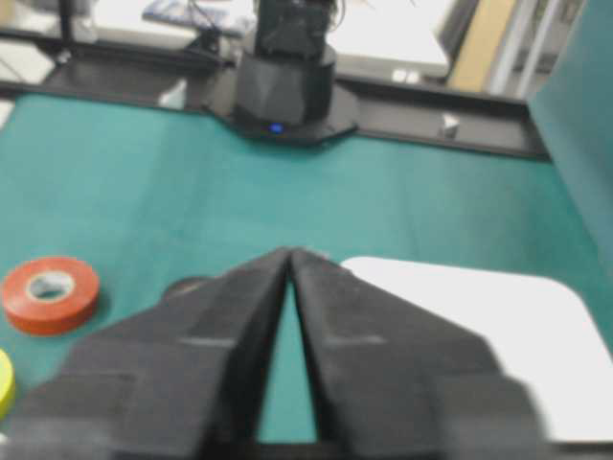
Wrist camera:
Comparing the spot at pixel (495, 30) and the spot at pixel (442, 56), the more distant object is the spot at pixel (495, 30).
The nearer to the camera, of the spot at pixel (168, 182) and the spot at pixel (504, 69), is the spot at pixel (168, 182).
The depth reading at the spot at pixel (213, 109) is 76.6 cm.
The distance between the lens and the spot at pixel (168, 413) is 8.0 cm.
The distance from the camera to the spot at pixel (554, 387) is 51.0 cm.
